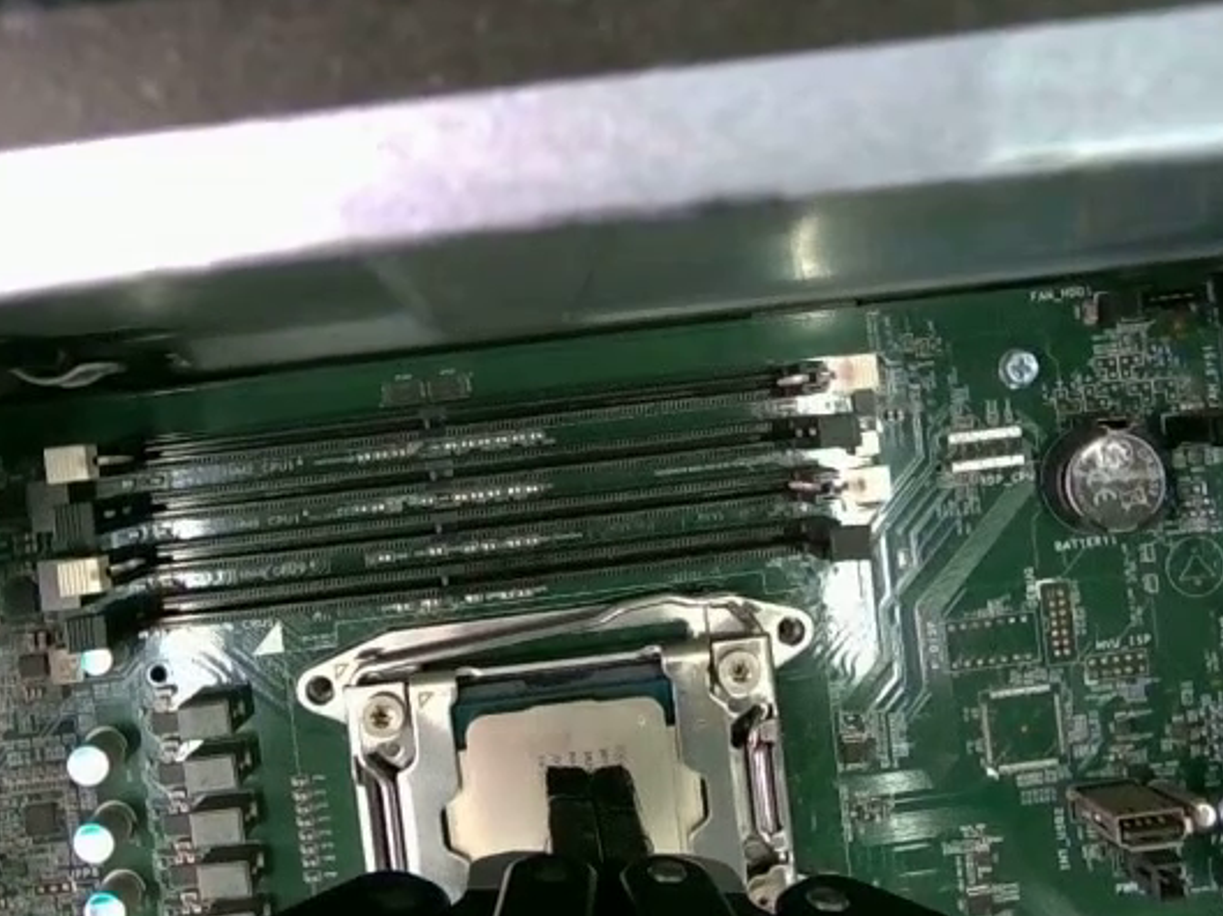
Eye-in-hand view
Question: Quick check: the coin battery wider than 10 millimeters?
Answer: yep

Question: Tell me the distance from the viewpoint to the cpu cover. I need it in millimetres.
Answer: 180

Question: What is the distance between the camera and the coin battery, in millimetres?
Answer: 178

